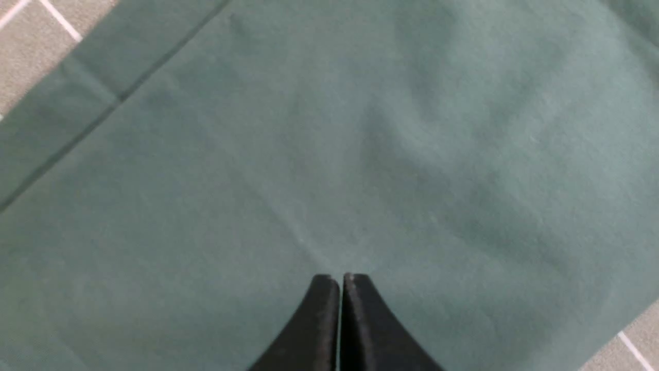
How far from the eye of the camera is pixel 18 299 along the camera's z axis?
0.662 feet

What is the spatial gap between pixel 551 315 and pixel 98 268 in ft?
0.663

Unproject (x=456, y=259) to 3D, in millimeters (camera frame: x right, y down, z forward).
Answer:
(54, 30, 203)

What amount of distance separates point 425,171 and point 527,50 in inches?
2.53

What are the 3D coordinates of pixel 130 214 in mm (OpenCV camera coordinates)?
(-86, 10, 200)

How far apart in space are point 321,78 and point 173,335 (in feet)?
0.420

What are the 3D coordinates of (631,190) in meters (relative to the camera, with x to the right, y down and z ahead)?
(0.128, 0.000, 0.200)

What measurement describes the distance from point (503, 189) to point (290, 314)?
0.352 ft

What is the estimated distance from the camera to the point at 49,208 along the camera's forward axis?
0.198 m

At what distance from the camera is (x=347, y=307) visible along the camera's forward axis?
100 mm

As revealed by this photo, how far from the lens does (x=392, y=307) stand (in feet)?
0.674

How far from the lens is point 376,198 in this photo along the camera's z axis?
19.3 centimetres

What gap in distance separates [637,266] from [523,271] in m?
0.052

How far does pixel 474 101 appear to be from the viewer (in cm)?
19.3

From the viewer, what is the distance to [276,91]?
190 millimetres

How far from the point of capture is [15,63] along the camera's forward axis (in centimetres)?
19.1

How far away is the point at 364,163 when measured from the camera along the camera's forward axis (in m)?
0.191

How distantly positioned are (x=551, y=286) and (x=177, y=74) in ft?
0.604
